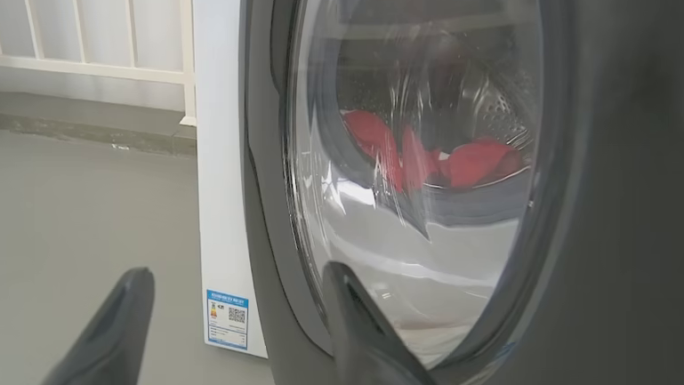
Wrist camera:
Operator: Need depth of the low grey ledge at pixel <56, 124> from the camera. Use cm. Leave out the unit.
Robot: 116.1
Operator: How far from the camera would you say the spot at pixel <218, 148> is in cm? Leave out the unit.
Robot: 46.9
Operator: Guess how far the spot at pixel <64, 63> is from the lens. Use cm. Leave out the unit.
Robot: 113.4
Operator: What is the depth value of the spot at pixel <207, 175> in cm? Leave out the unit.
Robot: 48.7
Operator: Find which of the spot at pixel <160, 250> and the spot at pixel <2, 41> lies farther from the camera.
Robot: spot at pixel <2, 41>
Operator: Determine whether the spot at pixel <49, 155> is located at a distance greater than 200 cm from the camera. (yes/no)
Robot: No.
